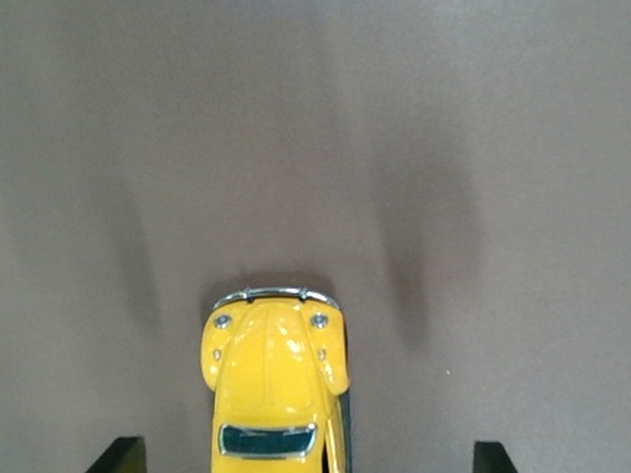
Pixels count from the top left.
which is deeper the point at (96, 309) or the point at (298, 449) point at (96, 309)
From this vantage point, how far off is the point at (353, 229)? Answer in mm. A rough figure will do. 183
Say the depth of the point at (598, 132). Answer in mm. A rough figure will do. 170
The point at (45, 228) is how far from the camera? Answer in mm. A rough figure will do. 194
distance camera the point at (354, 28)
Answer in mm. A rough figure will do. 174
